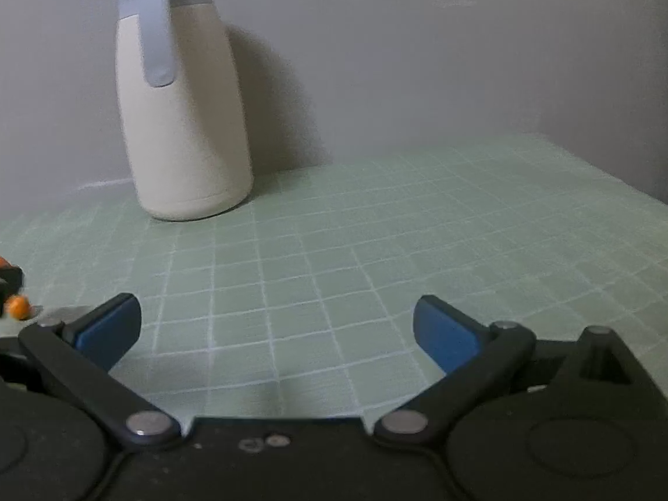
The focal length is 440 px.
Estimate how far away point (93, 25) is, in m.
0.484
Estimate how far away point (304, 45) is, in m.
0.513
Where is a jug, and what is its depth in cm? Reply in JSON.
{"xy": [180, 104], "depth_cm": 39.1}
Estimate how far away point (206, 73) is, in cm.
39.6
